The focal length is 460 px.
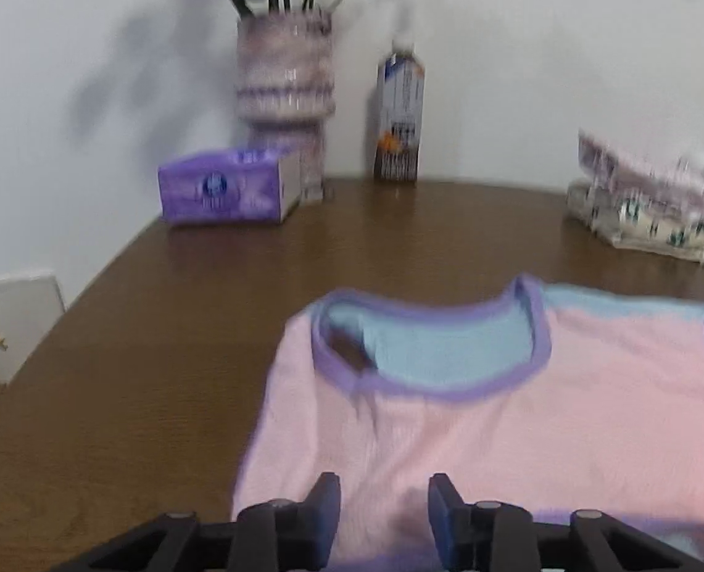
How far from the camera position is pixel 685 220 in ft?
1.45

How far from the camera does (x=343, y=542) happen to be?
0.493 ft

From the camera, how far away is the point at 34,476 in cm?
17.7

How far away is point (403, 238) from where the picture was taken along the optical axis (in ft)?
1.43

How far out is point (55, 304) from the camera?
0.79m

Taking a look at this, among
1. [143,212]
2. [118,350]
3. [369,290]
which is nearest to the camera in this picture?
[118,350]

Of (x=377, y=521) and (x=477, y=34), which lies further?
(x=477, y=34)

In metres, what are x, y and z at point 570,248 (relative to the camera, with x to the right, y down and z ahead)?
(0.225, -0.047, 0.441)

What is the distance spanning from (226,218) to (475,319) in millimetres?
288

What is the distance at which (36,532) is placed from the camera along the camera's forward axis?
14.8 cm

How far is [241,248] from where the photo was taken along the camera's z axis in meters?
0.41

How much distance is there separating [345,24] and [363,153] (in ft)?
0.67

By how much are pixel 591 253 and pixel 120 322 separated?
1.445ft

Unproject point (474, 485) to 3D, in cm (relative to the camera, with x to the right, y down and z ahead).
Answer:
(5.1, 8.3, 17.5)

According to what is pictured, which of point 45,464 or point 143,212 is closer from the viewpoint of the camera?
point 45,464

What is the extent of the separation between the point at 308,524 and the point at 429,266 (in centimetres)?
30.6

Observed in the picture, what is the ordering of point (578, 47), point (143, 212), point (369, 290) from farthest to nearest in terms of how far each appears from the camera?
point (143, 212), point (578, 47), point (369, 290)

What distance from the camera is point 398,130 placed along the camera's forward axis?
1.948 feet

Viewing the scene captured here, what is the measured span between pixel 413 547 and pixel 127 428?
15.6 centimetres

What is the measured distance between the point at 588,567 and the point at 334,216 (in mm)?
448

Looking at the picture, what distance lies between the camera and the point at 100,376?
248 mm

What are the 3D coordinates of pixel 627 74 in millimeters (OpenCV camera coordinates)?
(426, -368, 590)

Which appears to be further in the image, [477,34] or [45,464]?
[477,34]
